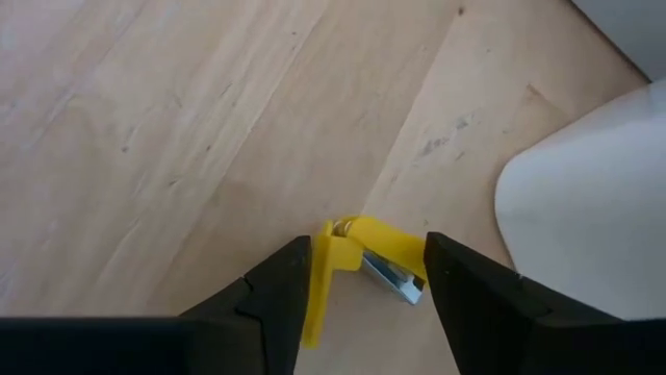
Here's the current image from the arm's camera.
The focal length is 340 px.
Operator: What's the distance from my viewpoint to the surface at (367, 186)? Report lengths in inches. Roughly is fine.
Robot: Roughly 5 in from the viewpoint.
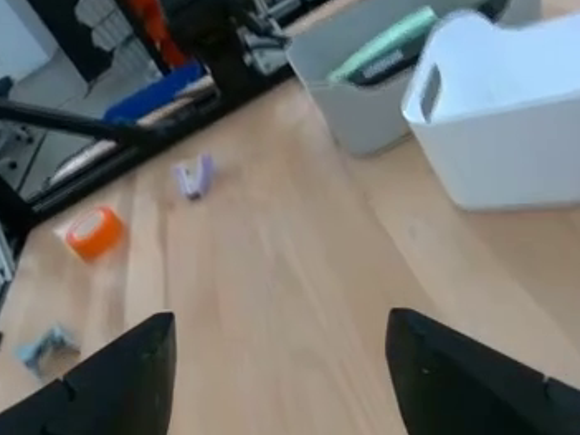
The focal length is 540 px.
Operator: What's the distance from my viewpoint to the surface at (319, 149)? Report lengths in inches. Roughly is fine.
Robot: Roughly 21 in from the viewpoint.
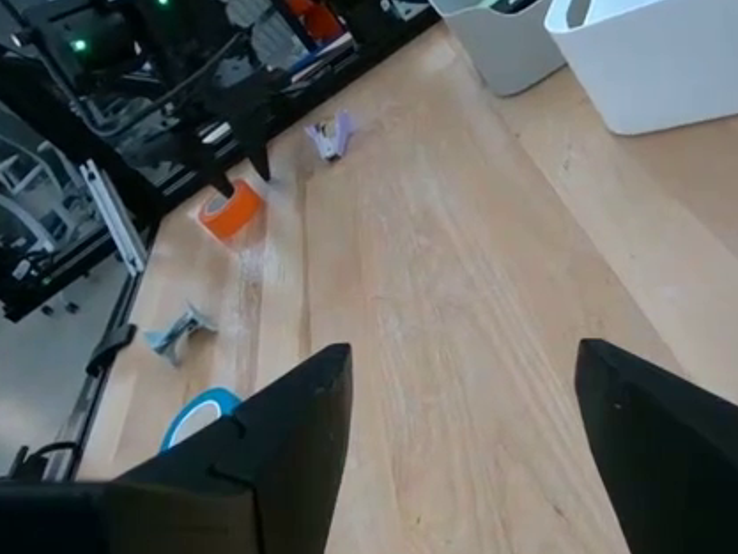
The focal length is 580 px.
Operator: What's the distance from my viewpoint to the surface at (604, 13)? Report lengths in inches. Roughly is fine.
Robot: Roughly 14 in from the viewpoint.
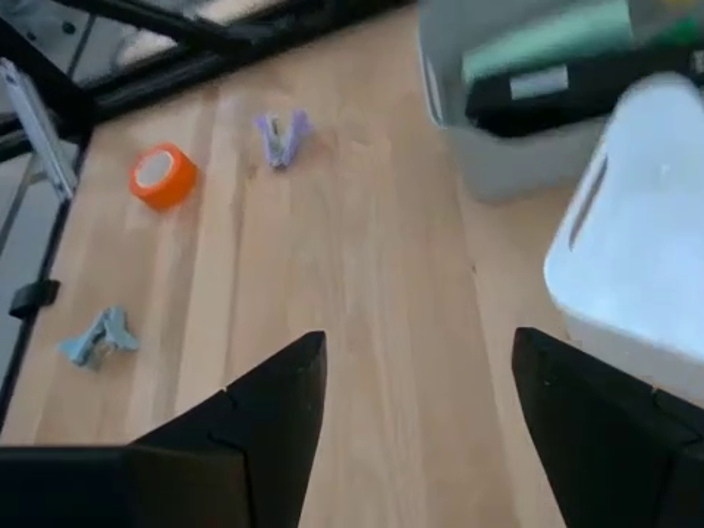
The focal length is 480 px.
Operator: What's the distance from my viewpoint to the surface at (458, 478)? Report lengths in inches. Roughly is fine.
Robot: Roughly 10 in from the viewpoint.
